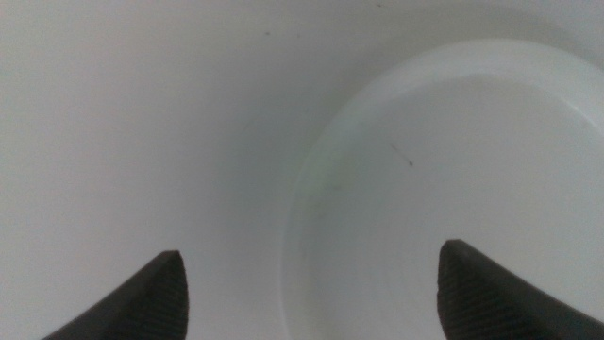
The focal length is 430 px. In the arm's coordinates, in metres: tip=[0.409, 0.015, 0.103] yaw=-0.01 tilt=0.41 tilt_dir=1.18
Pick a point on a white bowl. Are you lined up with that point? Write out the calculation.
White bowl: at (473, 170)
Going straight down, the gripper lands at: (287, 243)
Gap right in the image ≈ 0.086 m
Gap up in the image ≈ 0.030 m
Image right, in the arm's axes = (cos(yaw), sin(yaw)) = (cos(-0.01), sin(-0.01)) = (1.000, -0.010)
Image up, in the arm's axes = (-sin(yaw), cos(yaw)) = (0.010, 1.000)
Move = gap right * image right + gap up * image up = 0.086 * (1.000, -0.010) + 0.030 * (0.010, 1.000) = (0.086, 0.029) m
New position = tip + move = (0.409, 0.015) + (0.086, 0.029) = (0.495, 0.044) m
Distance to move = sqrt(0.086^2 + 0.029^2) = 0.091 m
Lined up (within 0.02 m)? 0.091 >= 0.02, so no
